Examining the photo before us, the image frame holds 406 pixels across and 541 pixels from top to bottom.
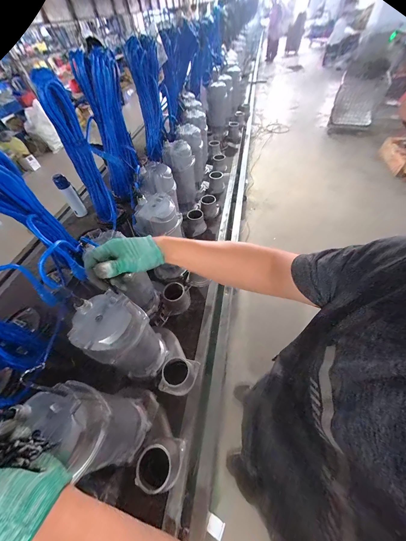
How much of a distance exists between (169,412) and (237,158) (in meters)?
1.604

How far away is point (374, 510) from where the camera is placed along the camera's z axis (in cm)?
16.7

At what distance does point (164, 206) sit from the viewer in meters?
0.586

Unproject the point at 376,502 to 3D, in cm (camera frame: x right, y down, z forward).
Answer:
(14.6, 19.6, 17.0)

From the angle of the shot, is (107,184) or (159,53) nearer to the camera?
(107,184)

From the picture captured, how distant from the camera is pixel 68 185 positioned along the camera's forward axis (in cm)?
107.4

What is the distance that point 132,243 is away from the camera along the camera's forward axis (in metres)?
0.363

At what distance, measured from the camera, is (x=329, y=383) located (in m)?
0.241

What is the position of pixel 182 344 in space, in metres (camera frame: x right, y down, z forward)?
(-0.075, 0.273, 0.744)

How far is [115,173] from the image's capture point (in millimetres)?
690

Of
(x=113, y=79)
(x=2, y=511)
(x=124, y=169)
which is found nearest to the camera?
(x=2, y=511)

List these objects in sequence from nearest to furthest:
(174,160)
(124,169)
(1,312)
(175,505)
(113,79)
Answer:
(175,505)
(113,79)
(124,169)
(174,160)
(1,312)

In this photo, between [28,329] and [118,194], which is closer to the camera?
[28,329]

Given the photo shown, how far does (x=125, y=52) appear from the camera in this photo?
0.694 m

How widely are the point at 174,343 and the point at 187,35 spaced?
1.631 metres

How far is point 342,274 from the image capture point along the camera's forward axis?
263 millimetres

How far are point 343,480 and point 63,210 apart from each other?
1.771m

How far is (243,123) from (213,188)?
0.921 m

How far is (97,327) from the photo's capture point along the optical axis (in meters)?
0.379

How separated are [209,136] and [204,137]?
61.5 cm

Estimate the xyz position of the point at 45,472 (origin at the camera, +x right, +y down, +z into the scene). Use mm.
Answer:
(-178, 229, 228)

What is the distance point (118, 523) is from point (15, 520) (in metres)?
0.102
